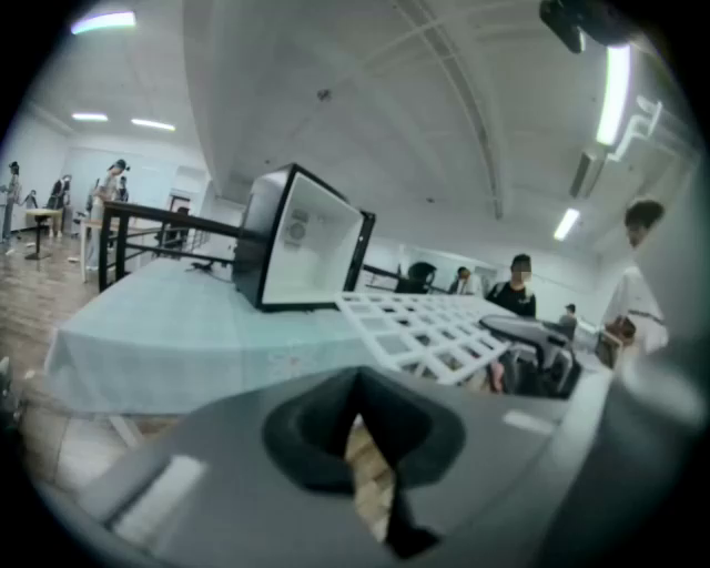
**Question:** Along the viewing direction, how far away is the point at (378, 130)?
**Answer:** Approximately 2323mm.

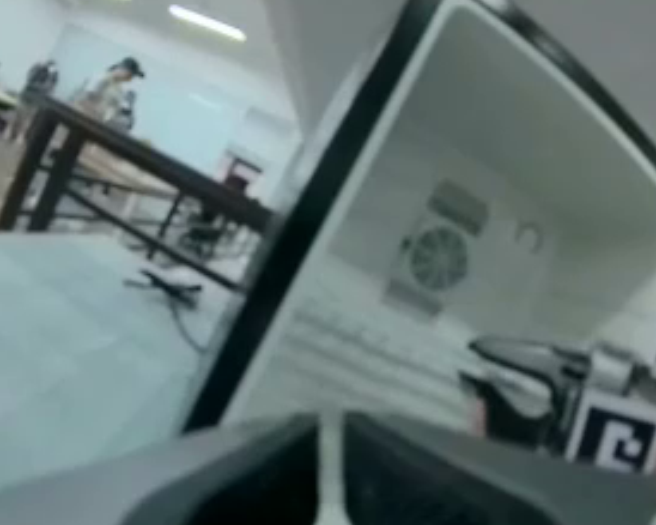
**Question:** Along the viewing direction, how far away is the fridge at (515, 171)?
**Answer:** Approximately 393mm.

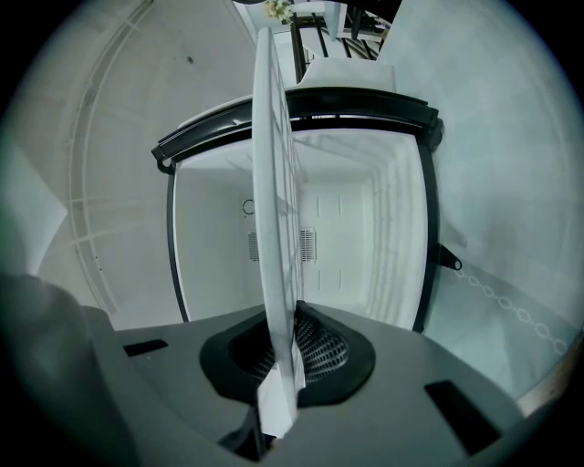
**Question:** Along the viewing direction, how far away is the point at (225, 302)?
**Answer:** Approximately 318mm.

